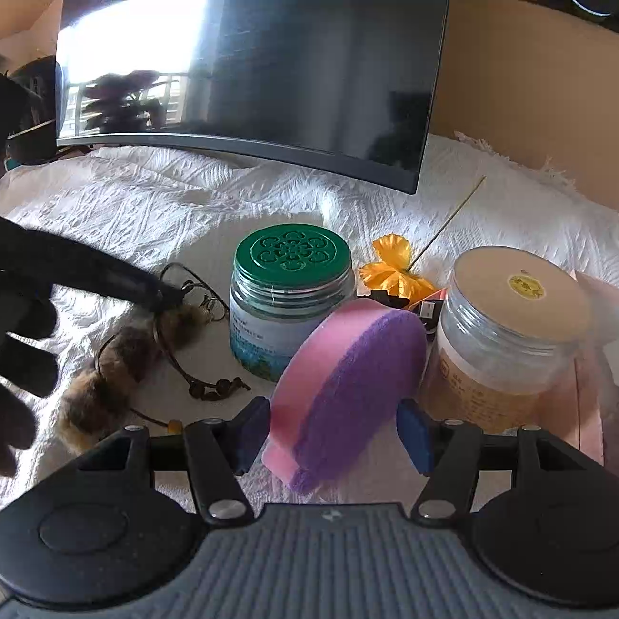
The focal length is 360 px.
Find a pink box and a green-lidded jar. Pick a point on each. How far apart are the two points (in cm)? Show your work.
Pink box: at (590, 381), depth ≈ 15.4 cm
Green-lidded jar: at (292, 295), depth ≈ 18.0 cm
Difference in the image plane ≈ 16.6 cm
Depth difference = 18.0 − 15.4 = 2.6 cm
Total distance = √(difference in the image plane² + depth difference²) = √(16.6² + 2.6²) = 16.8 cm
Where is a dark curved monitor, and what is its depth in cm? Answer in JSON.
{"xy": [252, 76], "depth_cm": 28.4}
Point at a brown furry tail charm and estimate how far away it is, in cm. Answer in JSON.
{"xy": [123, 367], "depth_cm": 18.7}
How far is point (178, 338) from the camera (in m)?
0.233
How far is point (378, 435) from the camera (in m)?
0.199
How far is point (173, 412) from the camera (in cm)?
20.1
